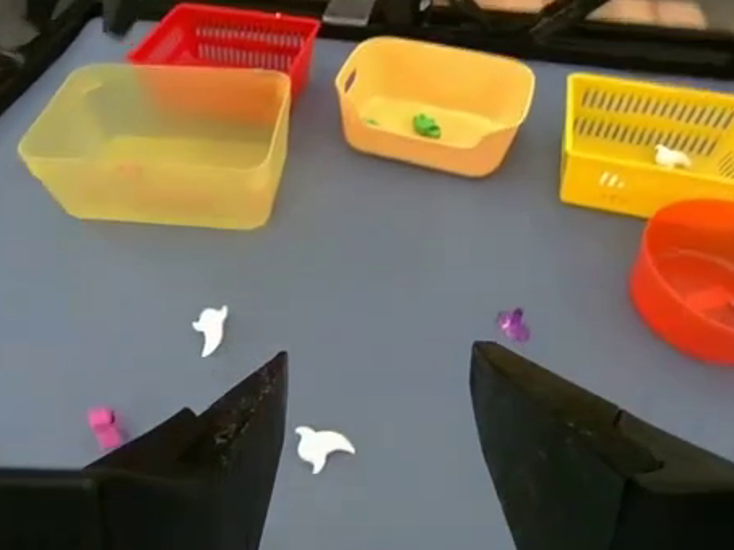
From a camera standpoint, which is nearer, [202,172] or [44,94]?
[202,172]

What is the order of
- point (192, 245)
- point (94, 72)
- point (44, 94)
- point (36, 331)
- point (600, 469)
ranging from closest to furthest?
point (600, 469) < point (36, 331) < point (192, 245) < point (94, 72) < point (44, 94)

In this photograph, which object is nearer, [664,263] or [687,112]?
[664,263]

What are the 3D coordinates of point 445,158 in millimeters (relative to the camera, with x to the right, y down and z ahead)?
(63, -95, 436)

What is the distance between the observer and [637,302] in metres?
0.373

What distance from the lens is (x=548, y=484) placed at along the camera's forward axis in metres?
0.078

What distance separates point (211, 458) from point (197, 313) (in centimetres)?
30.8

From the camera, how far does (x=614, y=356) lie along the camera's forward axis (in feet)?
1.157

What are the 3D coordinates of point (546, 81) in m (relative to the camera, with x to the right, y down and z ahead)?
(0.180, -0.195, 0.549)

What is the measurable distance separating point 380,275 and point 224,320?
0.115 m

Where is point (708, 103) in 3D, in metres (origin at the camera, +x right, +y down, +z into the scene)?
(0.276, -0.139, 0.450)

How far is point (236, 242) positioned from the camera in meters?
0.393

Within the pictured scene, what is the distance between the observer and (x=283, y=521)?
0.274 metres

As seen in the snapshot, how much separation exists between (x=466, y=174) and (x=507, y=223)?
56mm

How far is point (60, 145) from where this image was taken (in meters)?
0.398

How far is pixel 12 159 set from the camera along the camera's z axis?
44.0 centimetres

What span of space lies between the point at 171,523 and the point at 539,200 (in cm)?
43.3

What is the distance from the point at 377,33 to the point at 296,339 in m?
0.390

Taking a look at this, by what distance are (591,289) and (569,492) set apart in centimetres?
33.9

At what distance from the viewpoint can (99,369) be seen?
0.321 m

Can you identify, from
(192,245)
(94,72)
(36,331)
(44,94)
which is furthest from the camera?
(44,94)

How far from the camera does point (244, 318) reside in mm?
352
